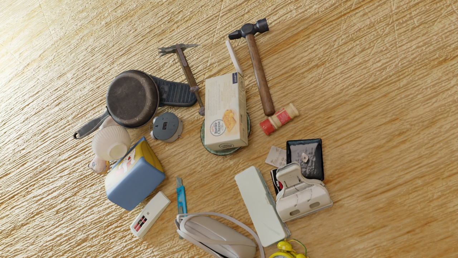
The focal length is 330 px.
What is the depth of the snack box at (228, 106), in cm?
91.6
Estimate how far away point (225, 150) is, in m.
0.93
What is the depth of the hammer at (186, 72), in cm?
104.3
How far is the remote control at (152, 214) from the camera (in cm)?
96.5
